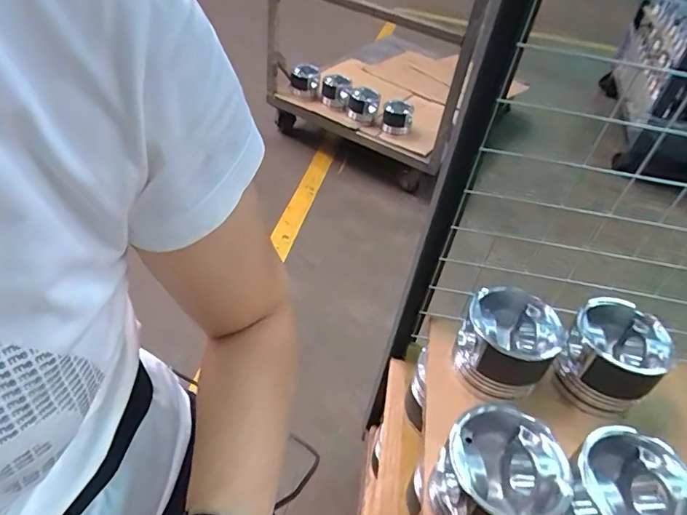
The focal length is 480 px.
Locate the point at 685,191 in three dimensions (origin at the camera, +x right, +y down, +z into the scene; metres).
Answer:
(0.398, -0.077, 0.560)

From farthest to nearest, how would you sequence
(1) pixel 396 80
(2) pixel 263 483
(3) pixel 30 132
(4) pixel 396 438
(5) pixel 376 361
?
(1) pixel 396 80 → (5) pixel 376 361 → (4) pixel 396 438 → (2) pixel 263 483 → (3) pixel 30 132

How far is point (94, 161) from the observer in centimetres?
19.5

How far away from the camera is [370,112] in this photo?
162.2 cm

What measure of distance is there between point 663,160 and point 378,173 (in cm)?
125.5

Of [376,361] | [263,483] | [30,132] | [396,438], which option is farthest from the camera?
[376,361]

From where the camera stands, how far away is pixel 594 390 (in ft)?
1.909

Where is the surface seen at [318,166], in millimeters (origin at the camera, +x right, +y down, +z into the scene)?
(-89, -322, 1708)

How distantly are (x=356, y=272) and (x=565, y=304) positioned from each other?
0.800 metres

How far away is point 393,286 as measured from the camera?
4.325 ft

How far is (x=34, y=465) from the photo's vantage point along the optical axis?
8.87 inches

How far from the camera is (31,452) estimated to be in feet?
0.711

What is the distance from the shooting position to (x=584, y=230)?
61.6 centimetres

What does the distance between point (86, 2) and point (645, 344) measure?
25.77 inches

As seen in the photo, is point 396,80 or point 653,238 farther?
point 396,80

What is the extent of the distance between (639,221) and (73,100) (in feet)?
2.026

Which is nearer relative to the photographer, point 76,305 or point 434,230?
point 76,305

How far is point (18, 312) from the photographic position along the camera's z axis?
7.51 inches

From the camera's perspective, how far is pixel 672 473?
0.460m

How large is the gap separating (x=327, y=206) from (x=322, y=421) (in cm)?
82.1

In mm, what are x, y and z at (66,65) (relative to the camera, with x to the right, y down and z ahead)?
(-100, -70, 174)

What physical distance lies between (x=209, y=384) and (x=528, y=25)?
42.8 centimetres

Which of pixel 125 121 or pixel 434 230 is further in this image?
pixel 434 230
